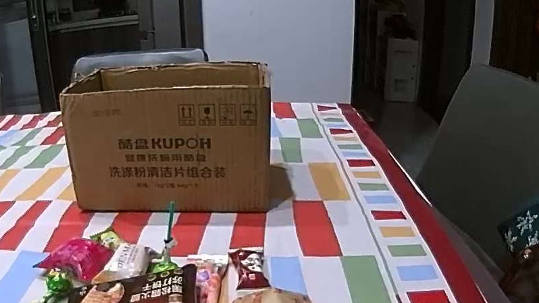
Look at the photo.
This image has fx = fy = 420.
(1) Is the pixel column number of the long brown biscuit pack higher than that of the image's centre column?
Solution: no
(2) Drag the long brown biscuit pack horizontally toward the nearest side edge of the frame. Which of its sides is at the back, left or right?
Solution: right
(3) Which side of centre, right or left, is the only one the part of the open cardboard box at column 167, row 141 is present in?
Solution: left
